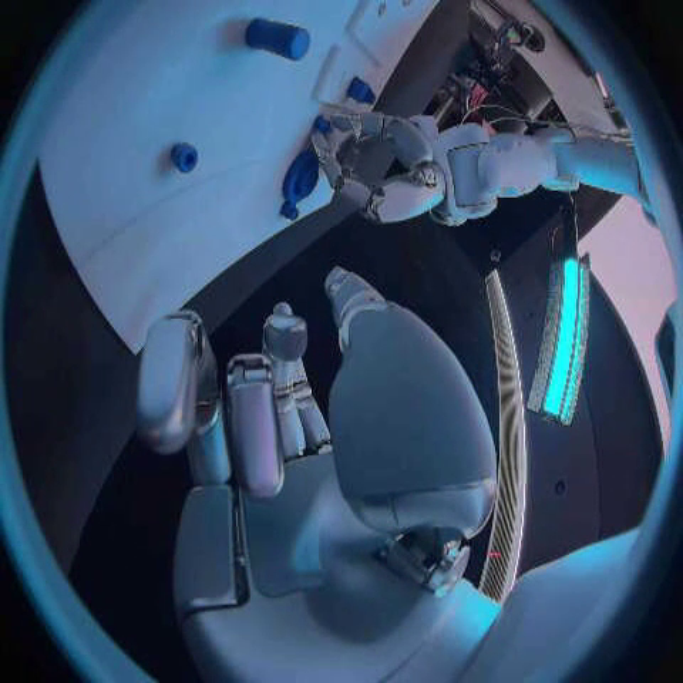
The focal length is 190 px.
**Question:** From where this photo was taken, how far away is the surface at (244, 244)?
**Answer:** Roughly 208mm.

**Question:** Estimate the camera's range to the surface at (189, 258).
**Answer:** Roughly 141mm.

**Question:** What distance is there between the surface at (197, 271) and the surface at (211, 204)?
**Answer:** Roughly 60mm.

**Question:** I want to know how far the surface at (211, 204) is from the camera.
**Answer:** Roughly 127mm.

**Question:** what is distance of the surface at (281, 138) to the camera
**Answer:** Roughly 142mm.

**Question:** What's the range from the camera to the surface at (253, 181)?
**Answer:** Roughly 155mm.

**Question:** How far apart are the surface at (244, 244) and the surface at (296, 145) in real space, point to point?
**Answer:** Roughly 113mm.

